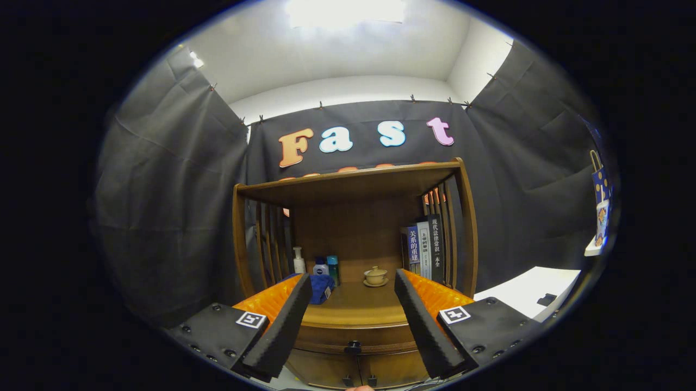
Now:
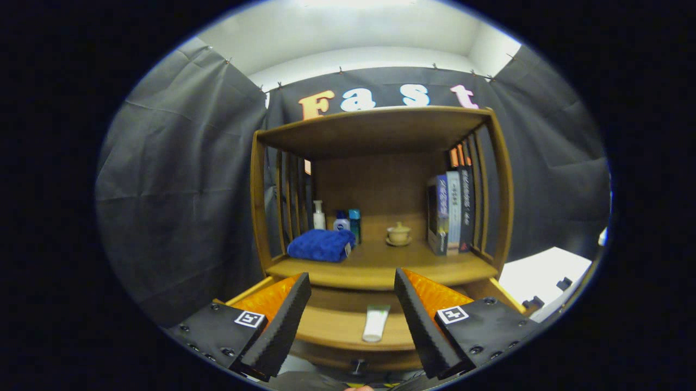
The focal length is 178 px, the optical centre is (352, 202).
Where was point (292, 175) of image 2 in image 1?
[271, 224]
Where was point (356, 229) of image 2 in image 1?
[334, 273]
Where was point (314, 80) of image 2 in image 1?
[295, 115]
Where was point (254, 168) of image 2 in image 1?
[238, 221]
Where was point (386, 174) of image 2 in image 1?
[361, 220]
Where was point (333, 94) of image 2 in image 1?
[312, 133]
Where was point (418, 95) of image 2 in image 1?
[395, 133]
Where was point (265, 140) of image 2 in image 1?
[244, 194]
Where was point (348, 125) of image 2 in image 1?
[323, 184]
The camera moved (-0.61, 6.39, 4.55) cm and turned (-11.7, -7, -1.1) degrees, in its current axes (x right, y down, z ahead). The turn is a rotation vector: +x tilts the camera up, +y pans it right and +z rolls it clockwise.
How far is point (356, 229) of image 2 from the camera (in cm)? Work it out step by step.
Same point in image 1: (334, 273)
Lens distortion: too large to triangulate
Estimated depth ~ 63.0 cm
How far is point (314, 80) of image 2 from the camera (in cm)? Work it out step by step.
Same point in image 1: (295, 115)
Lens distortion: too large to triangulate
Estimated depth ~ 134.7 cm
